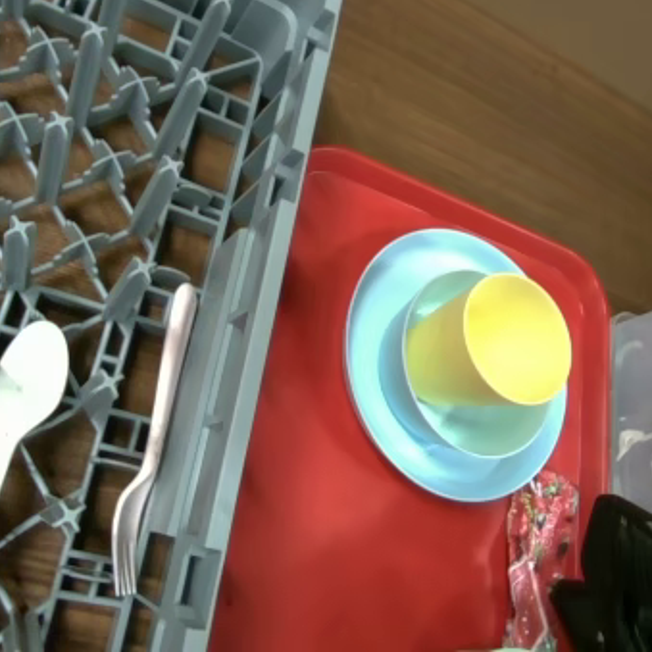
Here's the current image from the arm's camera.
Query: Relative to the fingertips, is the red wrapper near x=545, y=539 or the white spoon near x=18, y=412 nearer?
Result: the white spoon
Query: Robot, is the yellow cup near x=516, y=335 under 0.2 metres from your finger tips?
Result: no
